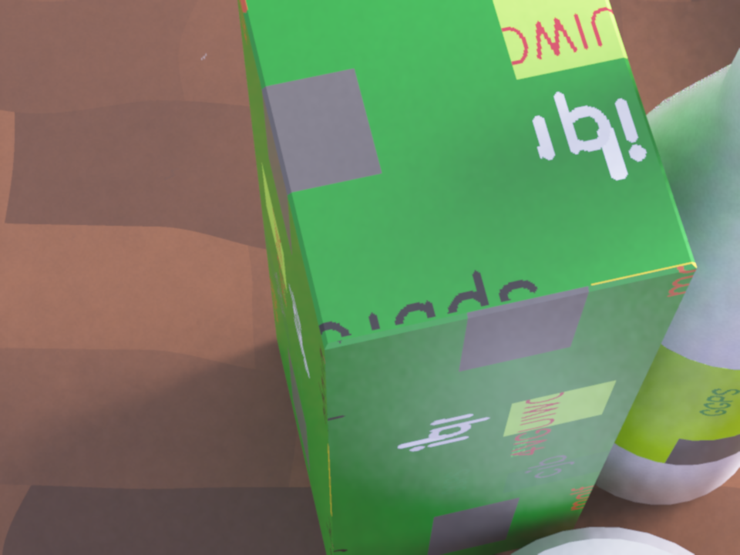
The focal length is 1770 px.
Estimate depth: the spot at (454, 378).
0.333 meters.
From the camera, how far is the spot at (395, 519)?
0.423 meters.
Find the distance between the spot at (378, 433) and the camera.
0.354 meters.
Report the depth value at the spot at (690, 304).
0.365 meters.
the camera and the spot at (263, 166) more than 0.5 meters apart? (yes/no)
No.
What's the as-the-crow-flies distance from the spot at (378, 433) to the spot at (263, 166)?
0.063 meters.
